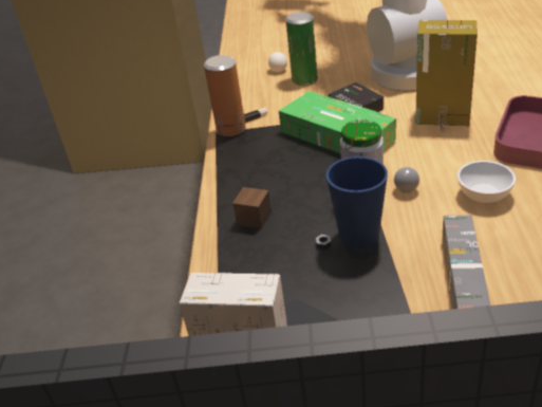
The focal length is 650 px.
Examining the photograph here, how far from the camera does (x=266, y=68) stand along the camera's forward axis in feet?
4.482

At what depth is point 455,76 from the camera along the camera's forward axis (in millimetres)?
1052

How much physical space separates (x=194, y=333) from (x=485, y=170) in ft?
1.804

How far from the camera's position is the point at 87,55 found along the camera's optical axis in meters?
2.085

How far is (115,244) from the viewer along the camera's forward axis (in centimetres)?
201.2

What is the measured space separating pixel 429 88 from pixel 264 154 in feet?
0.989

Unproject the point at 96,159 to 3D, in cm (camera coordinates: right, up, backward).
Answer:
(-59.7, 15.4, -231.6)

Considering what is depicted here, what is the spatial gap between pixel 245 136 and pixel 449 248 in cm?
47.3

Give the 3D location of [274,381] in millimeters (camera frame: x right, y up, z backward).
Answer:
(2, -85, -312)

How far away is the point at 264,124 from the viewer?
1181mm

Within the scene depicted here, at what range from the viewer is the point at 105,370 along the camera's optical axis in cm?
31.1

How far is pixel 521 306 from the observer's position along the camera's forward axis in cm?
30.9

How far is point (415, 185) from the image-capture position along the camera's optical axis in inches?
37.40

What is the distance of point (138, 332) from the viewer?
1.713 m

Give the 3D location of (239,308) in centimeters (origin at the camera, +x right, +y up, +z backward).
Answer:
(-2.8, -9.5, -59.2)

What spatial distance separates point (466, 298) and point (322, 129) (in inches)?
17.17

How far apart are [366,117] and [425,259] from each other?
31.4 centimetres
